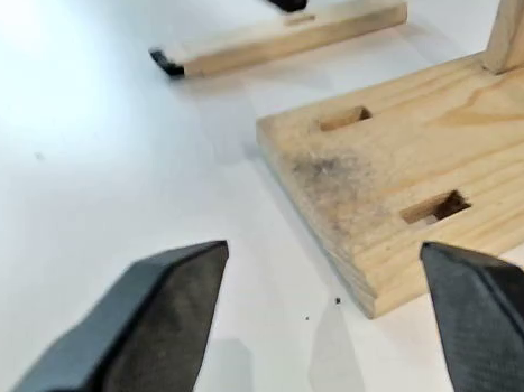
Check whether the width of the loose leg located at (286, 36) is under 0.9in. no
Which of the loose leg located at (286, 36) and the slotted seat board located at (477, 166) is the camera farther from? It's the loose leg.
